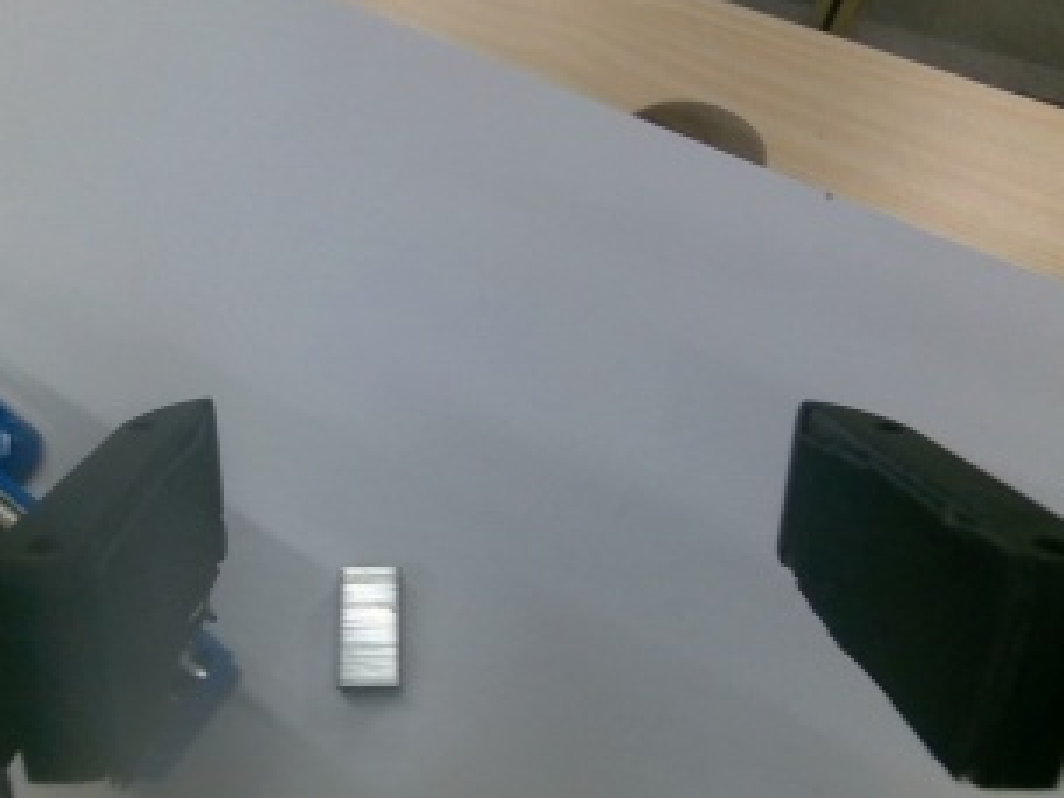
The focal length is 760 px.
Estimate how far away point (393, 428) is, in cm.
18.5
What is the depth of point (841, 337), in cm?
19.1
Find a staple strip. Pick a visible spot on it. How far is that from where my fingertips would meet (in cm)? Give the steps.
Where the fingertips would meet: at (493, 435), depth ≈ 11.2 cm
Staple strip: at (369, 624), depth ≈ 15.8 cm
Ahead = object depth - fingertip depth = 15.8 - 11.2 = 4.6 cm
Right of the fingertips ≈ -2.2 cm
Down from the fingertips ≈ 4.2 cm
Distance = √(ahead² + right² + down²) = √(4.6² + (-2.2)² + 4.2²) = 6.6 cm
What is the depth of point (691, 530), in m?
0.168
